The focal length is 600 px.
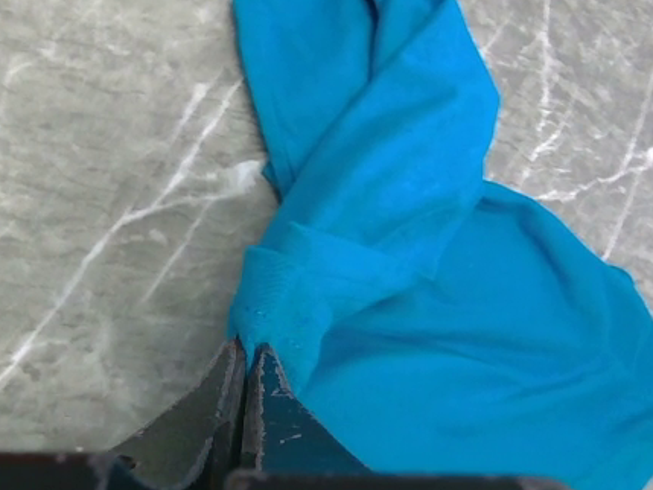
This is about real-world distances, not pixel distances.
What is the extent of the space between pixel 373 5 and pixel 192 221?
0.154 metres

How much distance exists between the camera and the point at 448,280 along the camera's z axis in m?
0.333

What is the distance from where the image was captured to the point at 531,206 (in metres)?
0.364

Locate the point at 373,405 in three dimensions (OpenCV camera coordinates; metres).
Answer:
(0.023, 0.081, 0.296)

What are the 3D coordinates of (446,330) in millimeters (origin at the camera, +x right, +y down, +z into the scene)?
(63, 46, 320)

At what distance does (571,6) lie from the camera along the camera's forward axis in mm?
466

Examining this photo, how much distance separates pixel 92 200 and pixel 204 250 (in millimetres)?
56

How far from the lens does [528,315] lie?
1.164 ft

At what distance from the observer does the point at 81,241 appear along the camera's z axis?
246 mm

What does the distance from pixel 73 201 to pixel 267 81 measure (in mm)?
111

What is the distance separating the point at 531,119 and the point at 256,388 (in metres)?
0.374

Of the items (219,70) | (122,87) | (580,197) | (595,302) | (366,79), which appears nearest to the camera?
(122,87)

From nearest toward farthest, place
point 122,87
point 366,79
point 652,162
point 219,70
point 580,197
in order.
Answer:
1. point 122,87
2. point 219,70
3. point 366,79
4. point 580,197
5. point 652,162

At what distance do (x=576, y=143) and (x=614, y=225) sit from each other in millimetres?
75

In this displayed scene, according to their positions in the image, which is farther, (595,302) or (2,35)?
(595,302)

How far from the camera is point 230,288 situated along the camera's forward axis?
28.5 cm

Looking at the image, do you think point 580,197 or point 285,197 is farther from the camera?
point 580,197

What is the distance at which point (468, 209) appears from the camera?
31.1 cm

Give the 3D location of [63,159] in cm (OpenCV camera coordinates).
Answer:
(-11.1, -3.6, 24.5)

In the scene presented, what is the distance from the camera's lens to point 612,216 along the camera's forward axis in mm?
479

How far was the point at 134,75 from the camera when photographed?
0.875 ft

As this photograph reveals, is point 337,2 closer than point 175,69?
No

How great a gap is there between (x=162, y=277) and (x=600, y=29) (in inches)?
15.88
